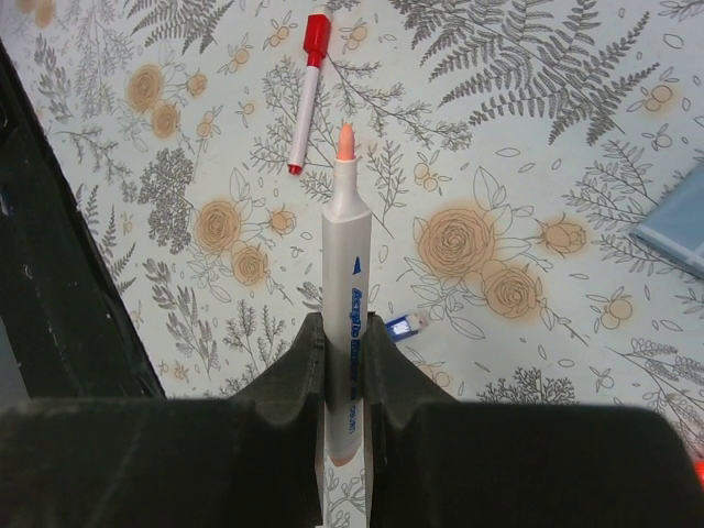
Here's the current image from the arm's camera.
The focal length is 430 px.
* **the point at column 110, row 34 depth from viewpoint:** 37.8 cm
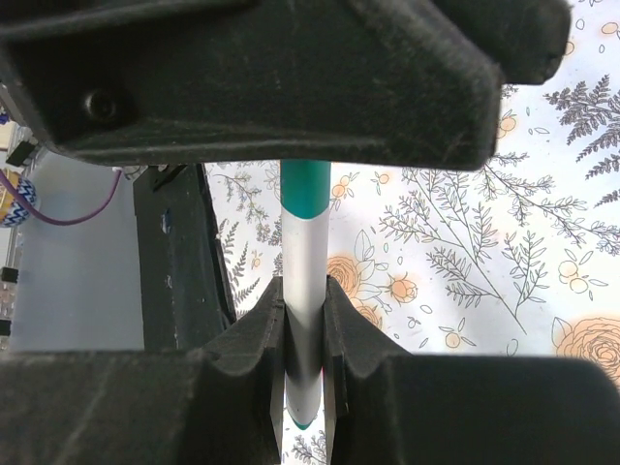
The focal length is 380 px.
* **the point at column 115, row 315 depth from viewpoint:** 47.8 cm
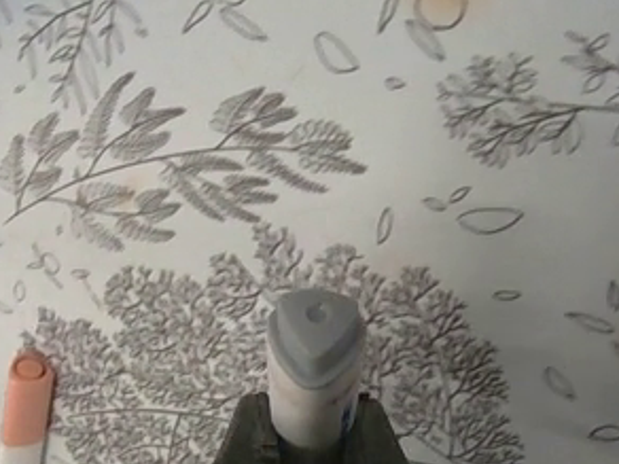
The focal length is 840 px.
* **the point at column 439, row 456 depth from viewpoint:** 16.7 cm
